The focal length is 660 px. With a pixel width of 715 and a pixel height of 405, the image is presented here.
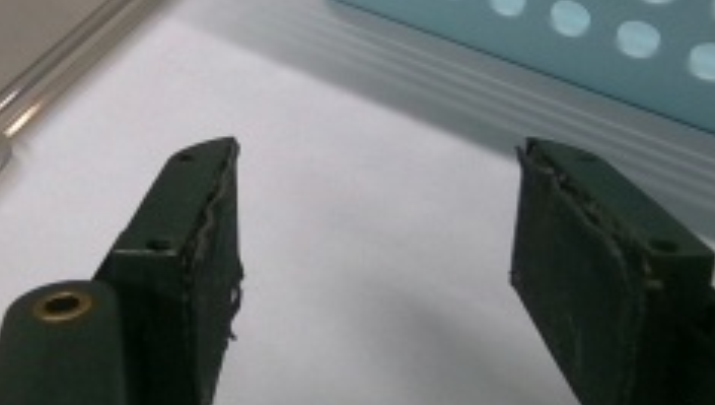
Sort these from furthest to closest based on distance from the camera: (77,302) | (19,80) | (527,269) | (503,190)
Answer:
(19,80), (503,190), (527,269), (77,302)

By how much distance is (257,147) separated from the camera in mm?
162

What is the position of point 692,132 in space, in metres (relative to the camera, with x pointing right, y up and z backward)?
(0.077, 0.016, -0.155)

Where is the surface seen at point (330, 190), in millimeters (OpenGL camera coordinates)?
(-6, 3, -154)

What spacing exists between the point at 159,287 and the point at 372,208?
8.5cm

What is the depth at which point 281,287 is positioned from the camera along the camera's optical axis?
141mm

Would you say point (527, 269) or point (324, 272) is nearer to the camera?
point (527, 269)

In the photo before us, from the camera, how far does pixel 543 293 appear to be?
9.4 cm

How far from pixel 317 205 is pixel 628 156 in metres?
0.071

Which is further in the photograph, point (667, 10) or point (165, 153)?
point (165, 153)

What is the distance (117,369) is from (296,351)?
0.076 m

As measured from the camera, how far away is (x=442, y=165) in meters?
0.155

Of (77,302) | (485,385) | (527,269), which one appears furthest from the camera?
(485,385)

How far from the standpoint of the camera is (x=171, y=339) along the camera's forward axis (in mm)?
71

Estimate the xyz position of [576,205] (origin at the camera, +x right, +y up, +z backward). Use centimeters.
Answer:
(2.7, 0.0, -8.4)

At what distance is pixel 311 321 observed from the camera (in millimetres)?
136

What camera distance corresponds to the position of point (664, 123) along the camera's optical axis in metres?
0.157

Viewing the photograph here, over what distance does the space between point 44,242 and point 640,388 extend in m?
0.128

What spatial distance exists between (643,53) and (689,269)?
3.44 inches

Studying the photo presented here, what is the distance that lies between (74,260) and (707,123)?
14.5cm

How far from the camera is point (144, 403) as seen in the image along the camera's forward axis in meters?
0.073

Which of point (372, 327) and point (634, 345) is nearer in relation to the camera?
point (634, 345)

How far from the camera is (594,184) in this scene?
0.282 feet
